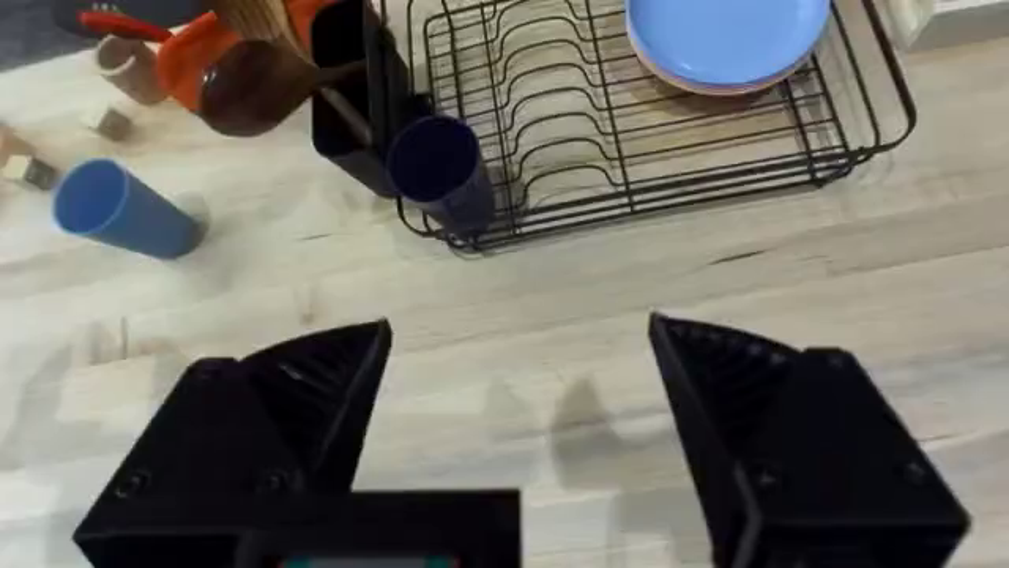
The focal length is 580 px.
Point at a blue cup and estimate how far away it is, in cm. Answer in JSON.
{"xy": [128, 209], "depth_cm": 52.3}
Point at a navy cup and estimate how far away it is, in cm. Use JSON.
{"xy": [442, 171], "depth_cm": 50.8}
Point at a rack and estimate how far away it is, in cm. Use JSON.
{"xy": [632, 142], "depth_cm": 55.4}
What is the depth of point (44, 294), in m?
0.63
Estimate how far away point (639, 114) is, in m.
0.56
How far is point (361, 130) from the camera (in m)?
0.51
